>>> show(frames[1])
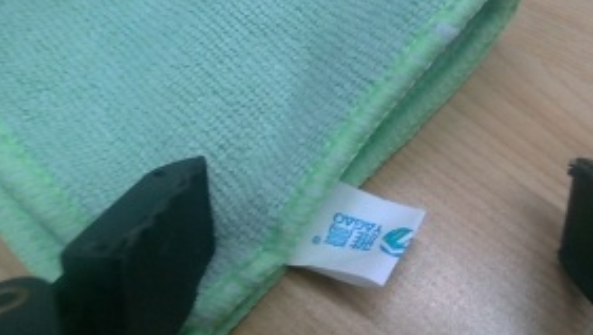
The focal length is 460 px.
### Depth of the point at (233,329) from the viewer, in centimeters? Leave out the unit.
10

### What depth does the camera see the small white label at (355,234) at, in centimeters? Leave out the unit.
9

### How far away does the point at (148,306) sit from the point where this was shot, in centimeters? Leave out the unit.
7

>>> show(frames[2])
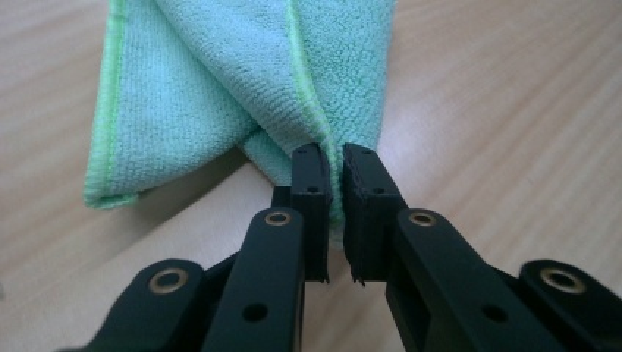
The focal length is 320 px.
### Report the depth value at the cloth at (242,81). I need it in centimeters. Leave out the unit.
11

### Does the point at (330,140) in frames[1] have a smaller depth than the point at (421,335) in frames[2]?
no

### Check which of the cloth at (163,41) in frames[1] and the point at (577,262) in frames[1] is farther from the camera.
cloth at (163,41) in frames[1]

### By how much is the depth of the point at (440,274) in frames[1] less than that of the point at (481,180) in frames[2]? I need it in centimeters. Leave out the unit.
5

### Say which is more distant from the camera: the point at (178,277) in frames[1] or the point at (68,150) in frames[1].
point at (68,150) in frames[1]

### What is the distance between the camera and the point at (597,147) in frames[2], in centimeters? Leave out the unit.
16

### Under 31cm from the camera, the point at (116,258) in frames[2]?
yes

